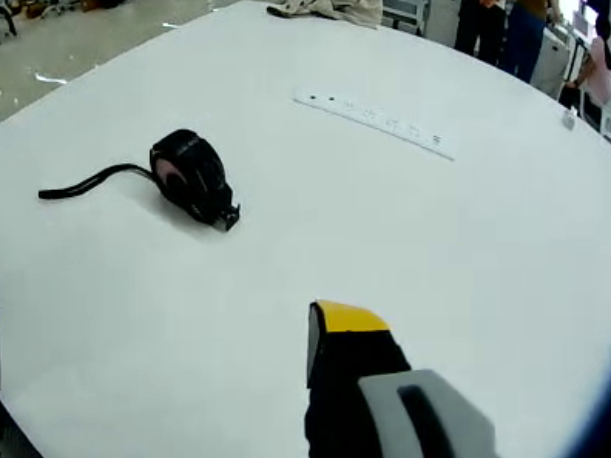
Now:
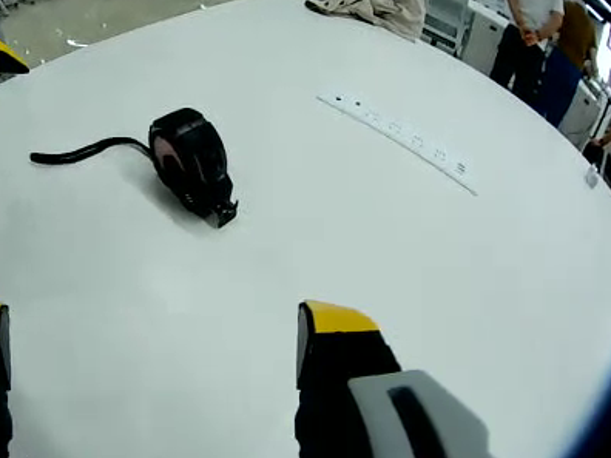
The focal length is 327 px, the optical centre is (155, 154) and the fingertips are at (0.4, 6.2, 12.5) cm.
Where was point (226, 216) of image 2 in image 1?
[231, 219]
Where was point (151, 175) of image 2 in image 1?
[156, 194]
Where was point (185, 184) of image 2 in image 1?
[190, 197]
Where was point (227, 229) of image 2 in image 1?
[234, 231]
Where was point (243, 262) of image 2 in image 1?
[250, 262]
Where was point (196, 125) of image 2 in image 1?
[193, 143]
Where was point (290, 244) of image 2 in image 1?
[292, 236]
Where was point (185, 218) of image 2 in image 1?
[195, 228]
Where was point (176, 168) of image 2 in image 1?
[180, 184]
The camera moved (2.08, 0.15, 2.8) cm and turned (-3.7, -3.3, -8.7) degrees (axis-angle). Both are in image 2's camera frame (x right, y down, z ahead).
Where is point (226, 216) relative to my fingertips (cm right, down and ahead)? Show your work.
Same point in image 1: (231, 219)
Lens distortion: small
Corrected for the turn = (231, 219) rotated by (3.7, 3.3, 8.7) degrees = (241, 210)
Shift in x = 241 - 226 = 15 px
Pixels from centre = 241 - 155 = 86 px
Depth = (focal length × move right - pixels from centre × move ahead) / shift = (327 × 2.08 - 86 × 2.8) / 15 = (680.16 - 240.8) / 15 = 439.36 / 15 = 29.3 cm
Right of the camera ≈ 6.5 cm
Down from the camera ≈ 5.7 cm
From the fingertips = (right, down, depth) - fingertips = (6.5, 5.7, 29.3) - (0.4, 6.2, 12.5) = (6.1, -0.5, 16.8) cm
Between the fingers? no
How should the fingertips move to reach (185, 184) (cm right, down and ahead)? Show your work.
Same point in image 1: (190, 197)
Lens distortion: small
Corrected for the turn = (190, 197) rotated by (3.7, 3.3, 8.7) degrees = (203, 182)
Shift in x = 203 - 185 = 18 px
Pixels from centre = 203 - 155 = 48 px
Depth = (focal length × move right - pixels from centre × move ahead) / shift = (327 × 2.08 - 48 × 2.8) / 18 = (680.16 - 134.4) / 18 = 545.76 / 18 = 30.3 cm
Right of the camera = (x - centre x) × depth / focal length = (185 - 155) × 30.3 / 327 = 2.8 cm
Down from the camera = (y - centre y) × depth / focal length = (184 - 154) × 30.3 / 327 = 2.8 cm
From the fingertips = (right, down, depth) - fingertips = (2.8, 2.8, 30.3) - (0.4, 6.2, 12.5) = (2.4, -3.4, 17.8) cm
Between the fingers? no
